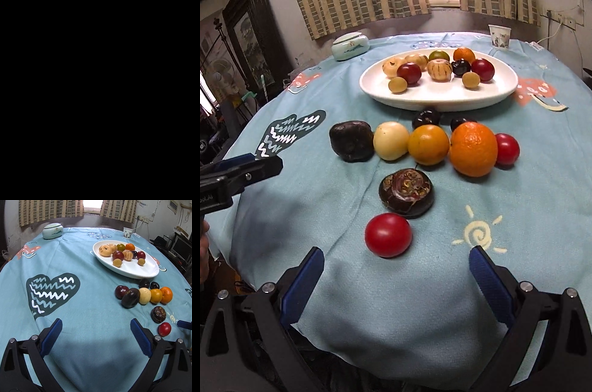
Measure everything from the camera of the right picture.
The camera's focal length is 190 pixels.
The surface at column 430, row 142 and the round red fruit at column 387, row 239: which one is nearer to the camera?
The round red fruit at column 387, row 239.
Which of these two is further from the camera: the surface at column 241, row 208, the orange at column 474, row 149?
The surface at column 241, row 208.
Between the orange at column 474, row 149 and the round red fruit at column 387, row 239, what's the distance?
0.091 m.
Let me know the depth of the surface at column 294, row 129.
0.277 m.
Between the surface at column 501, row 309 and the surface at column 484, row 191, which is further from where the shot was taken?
The surface at column 484, row 191.
